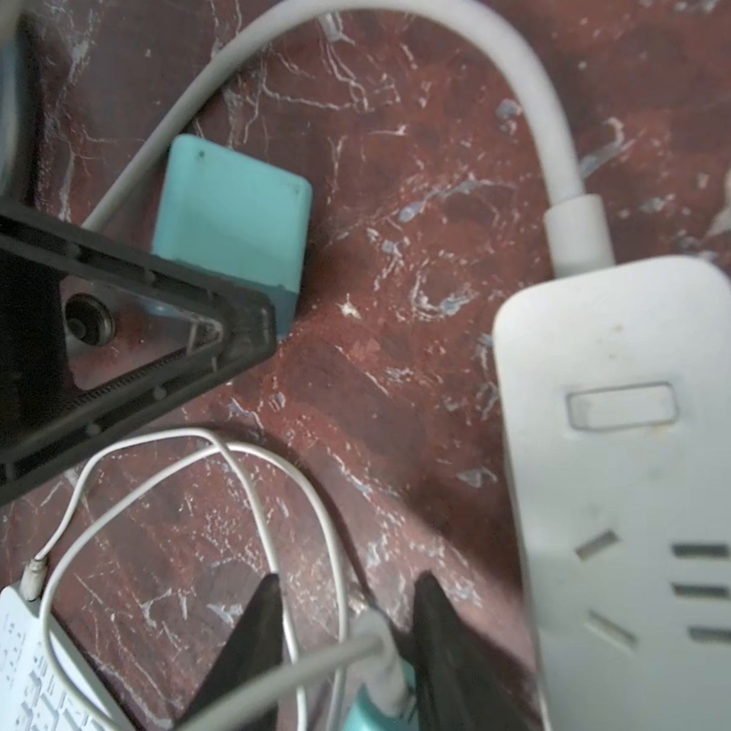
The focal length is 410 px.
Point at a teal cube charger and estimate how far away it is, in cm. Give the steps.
Location: (234, 206)
Opposite edges: (159, 207), (303, 261)
Apparent span = √((303 − 159)² + (261 − 207)²) = 154 px
Physical span ≈ 4.3 cm
Distance = focal length × physical span ÷ apparent span = 410 × 4.3 ÷ 154 = 11.4 cm
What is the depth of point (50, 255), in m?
0.081
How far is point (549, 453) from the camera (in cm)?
8.1
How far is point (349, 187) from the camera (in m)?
0.133
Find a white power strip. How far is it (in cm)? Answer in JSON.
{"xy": [669, 613], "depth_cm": 7.1}
